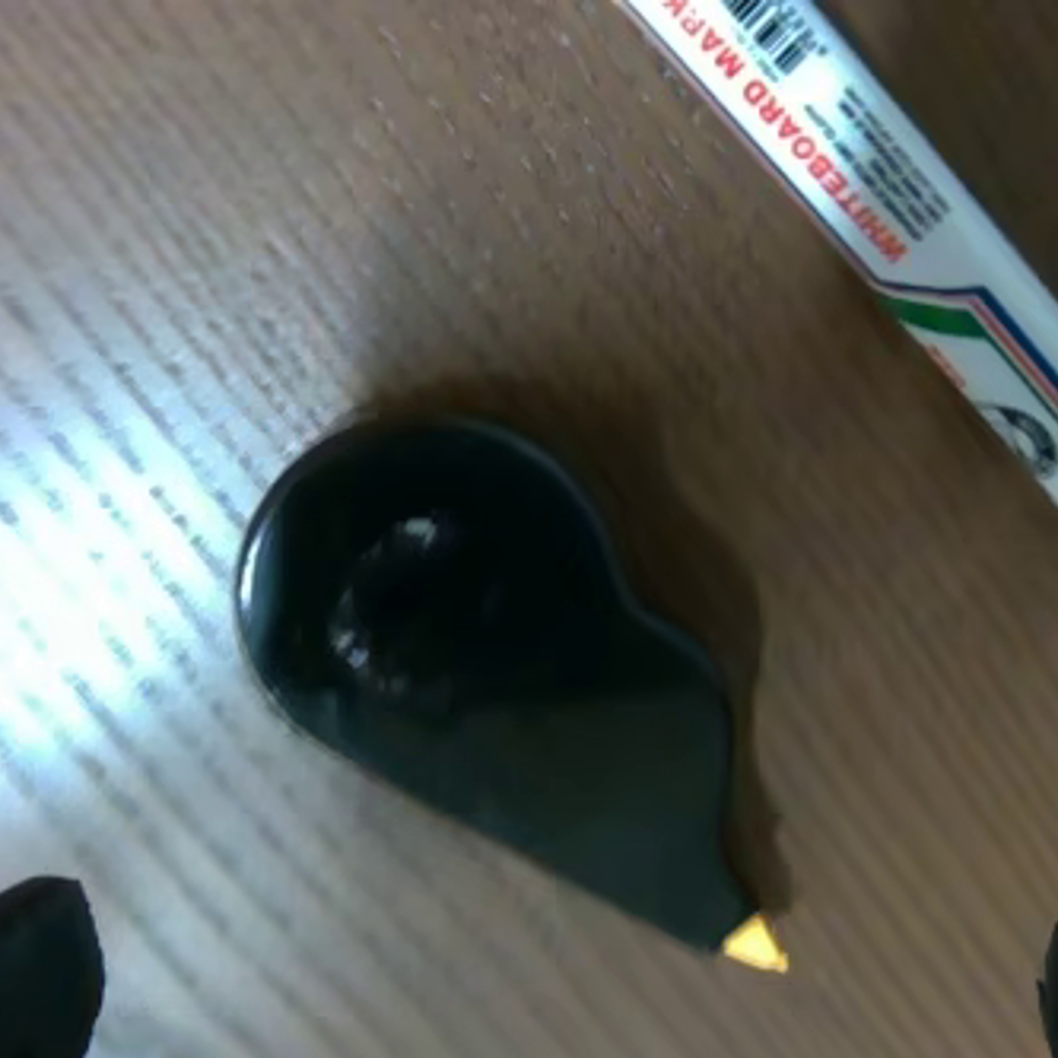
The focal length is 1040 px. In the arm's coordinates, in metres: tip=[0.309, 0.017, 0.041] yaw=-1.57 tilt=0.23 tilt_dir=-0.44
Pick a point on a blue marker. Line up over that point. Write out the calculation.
Blue marker: pixel (764, 58)
Spot straight below the gripper: (527, 765)
Gap right in the picture ≈ 0.026 m
Gap up in the picture ≈ 0.083 m
Picture right, in the arm's axes = (cos(yaw), sin(yaw)) = (cos(-1.57), sin(-1.57)) = (0.001, -1.000)
Picture up, in the arm's axes = (-sin(yaw), cos(yaw)) = (1.000, 0.001)
Move = gap right × picture right + gap up × picture up = 0.026 × (0.001, -1.000) + 0.083 × (1.000, 0.001) = (0.083, -0.026) m
New position = tip + move = (0.309, 0.017) + (0.083, -0.026) = (0.392, -0.009) m
Length of the move = √(0.083² + (-0.026)²) = 0.087 m
Lined up before moving (within 0.02 m)? 0.087 ≥ 0.02, so no
